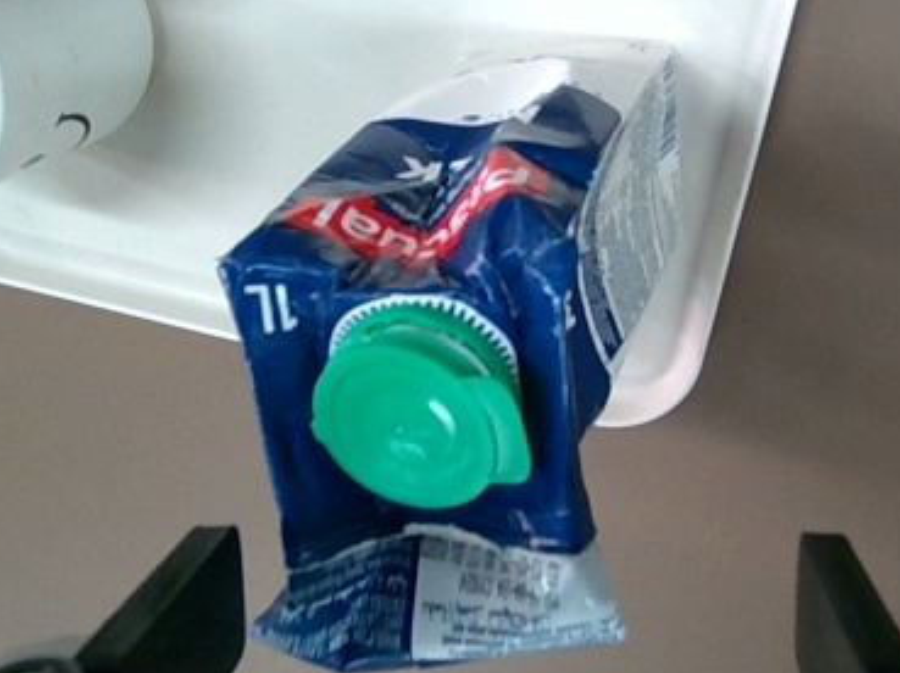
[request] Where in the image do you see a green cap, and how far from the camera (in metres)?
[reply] 420,408, 0.134m
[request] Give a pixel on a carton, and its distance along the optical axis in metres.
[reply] 452,369, 0.130m
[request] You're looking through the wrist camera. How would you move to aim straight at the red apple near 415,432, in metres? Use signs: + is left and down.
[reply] not found
